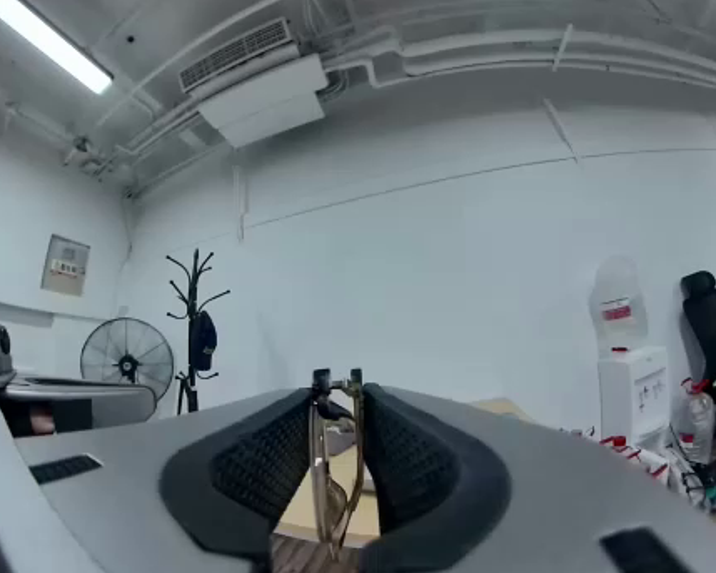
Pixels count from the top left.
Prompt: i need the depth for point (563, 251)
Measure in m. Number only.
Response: 1.50

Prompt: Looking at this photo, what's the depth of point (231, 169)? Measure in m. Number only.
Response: 2.31

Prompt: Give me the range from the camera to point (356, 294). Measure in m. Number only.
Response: 1.77

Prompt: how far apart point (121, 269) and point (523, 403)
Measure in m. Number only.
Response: 4.21

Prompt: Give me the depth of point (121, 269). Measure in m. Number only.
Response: 2.41

